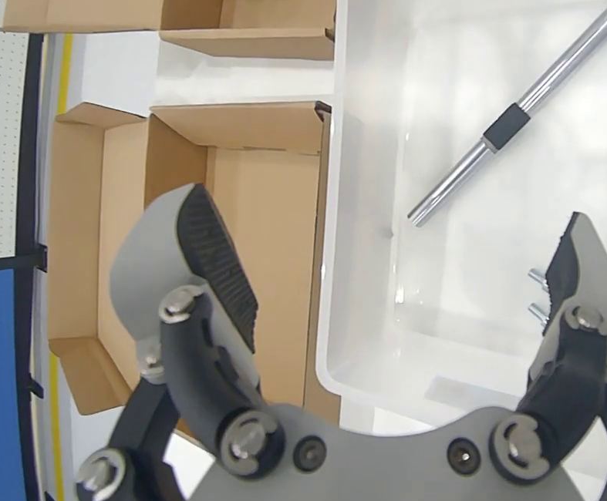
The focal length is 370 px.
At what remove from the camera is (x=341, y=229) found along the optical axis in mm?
272

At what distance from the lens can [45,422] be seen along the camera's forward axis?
1.968 meters

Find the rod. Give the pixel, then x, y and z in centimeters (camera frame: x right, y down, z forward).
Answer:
(526, 107), at (15.8, -10.1, 23.2)

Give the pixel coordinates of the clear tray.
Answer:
[345, 97]

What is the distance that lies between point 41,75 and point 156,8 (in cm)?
166.8

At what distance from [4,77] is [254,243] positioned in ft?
5.582

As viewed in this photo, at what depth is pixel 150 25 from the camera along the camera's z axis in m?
0.341

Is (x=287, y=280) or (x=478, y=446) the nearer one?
(x=478, y=446)

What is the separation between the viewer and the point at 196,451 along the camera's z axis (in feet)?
1.639

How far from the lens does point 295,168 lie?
0.369 metres

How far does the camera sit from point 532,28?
22.2 cm

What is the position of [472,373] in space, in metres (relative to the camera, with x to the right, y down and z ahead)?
(0.118, 0.087, 0.256)

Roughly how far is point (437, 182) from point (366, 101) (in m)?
0.086

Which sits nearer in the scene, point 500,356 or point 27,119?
point 500,356

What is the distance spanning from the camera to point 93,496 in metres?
0.076

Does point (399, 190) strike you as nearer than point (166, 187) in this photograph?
Yes

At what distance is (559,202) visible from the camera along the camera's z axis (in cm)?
23.3

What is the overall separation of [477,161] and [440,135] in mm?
38

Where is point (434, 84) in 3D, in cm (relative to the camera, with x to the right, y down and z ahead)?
(10.4, -13.3, 27.1)
